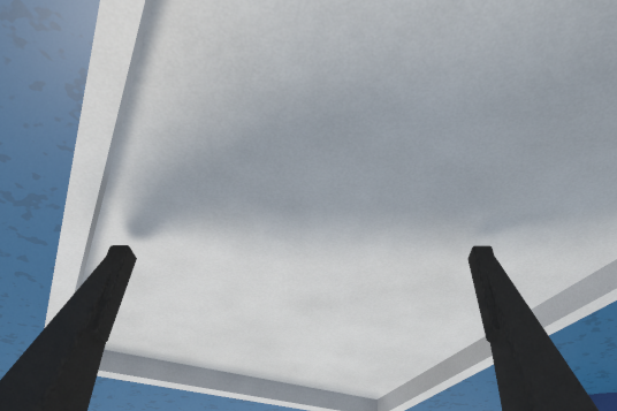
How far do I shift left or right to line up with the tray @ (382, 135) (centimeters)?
2.2 cm right.
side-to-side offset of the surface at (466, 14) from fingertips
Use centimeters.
3.6 cm right.
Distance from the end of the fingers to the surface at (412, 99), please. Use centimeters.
5.8 cm.
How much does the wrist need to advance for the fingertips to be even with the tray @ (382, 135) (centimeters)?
0.8 cm.
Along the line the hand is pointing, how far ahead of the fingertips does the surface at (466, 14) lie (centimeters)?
0.9 cm.
